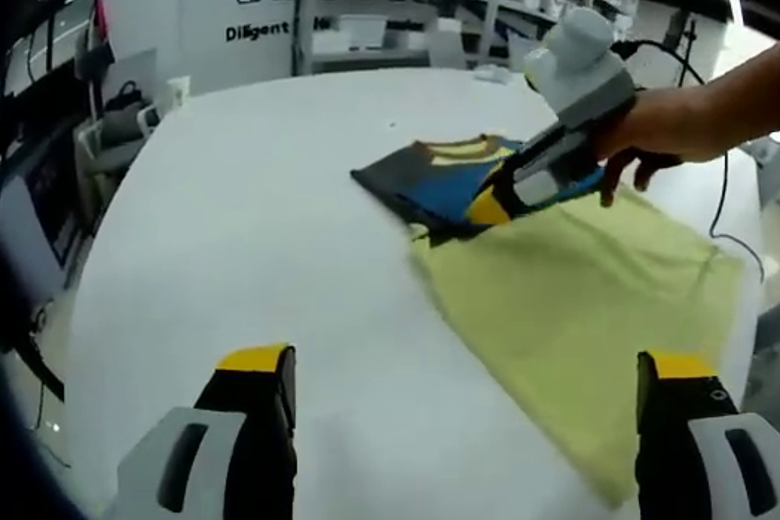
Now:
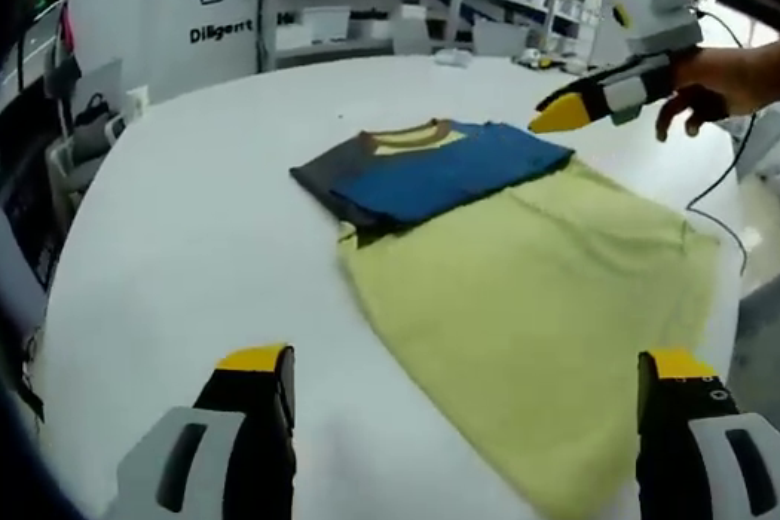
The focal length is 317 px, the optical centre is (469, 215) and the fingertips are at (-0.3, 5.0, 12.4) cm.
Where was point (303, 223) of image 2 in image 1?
[368, 224]
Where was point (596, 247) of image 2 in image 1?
[632, 262]
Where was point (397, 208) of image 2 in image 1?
[460, 215]
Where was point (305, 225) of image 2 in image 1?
[370, 225]
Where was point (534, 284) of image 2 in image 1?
[582, 291]
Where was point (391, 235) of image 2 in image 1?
[456, 239]
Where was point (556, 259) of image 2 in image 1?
[597, 271]
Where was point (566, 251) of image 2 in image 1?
[606, 264]
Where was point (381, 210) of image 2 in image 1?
[445, 215]
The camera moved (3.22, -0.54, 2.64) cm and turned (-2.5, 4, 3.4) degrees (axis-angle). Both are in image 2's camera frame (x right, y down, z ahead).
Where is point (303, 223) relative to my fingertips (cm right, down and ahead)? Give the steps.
Same point in image 1: (368, 224)
Lens distortion: too large to triangulate
Depth by eye: about 24.6 cm
Right of the camera: about -14.3 cm
Down from the camera: about 0.7 cm
From the fingertips = (right, down, depth) - fingertips = (-14.3, 0.7, 24.6) - (-0.3, 5.0, 12.4) = (-14.0, -4.3, 12.2) cm
Would closing now pinch that exact spot? no
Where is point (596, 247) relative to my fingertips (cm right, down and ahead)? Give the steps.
Same point in image 1: (632, 262)
Lens distortion: too large to triangulate
Depth by eye: about 27.6 cm
Right of the camera: about 11.8 cm
Down from the camera: about 3.0 cm
From the fingertips = (right, down, depth) - fingertips = (11.8, 3.0, 27.6) - (-0.3, 5.0, 12.4) = (12.1, -2.0, 15.2) cm
Would closing now pinch that exact spot? no
